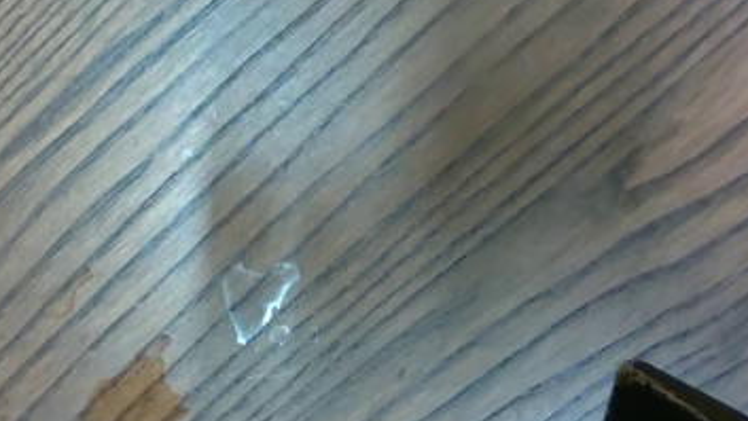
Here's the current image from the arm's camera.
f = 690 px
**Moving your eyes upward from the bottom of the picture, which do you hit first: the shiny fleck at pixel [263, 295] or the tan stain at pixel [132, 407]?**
the tan stain

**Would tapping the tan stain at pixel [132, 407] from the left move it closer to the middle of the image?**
yes

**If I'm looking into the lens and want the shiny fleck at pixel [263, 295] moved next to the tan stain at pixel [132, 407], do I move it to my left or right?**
right

